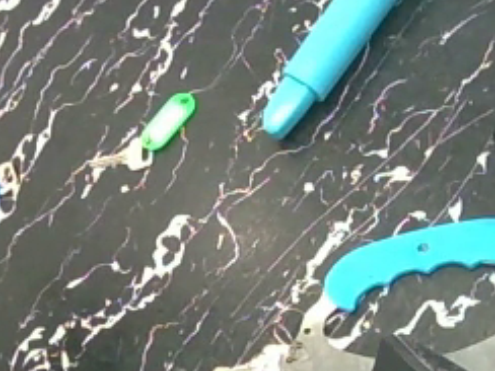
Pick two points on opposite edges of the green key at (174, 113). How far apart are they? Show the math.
Real size: about 5.0 cm
Opposite edges: (144, 147), (192, 94)
Size in pixels = sqrt((192 - 144)^2 + (147 - 94)^2) = 72 px
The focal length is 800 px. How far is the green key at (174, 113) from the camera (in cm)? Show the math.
Depth = focal length * real size / size in pixels = 800 * 5.0 / 72 = 55.6 cm
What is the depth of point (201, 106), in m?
0.555
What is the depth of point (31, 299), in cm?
56.3
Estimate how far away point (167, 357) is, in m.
0.495
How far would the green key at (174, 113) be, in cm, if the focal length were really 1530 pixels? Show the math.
Depth = focal length * real size / size in pixels = 1530 * 5.0 / 72 = 106.2 cm
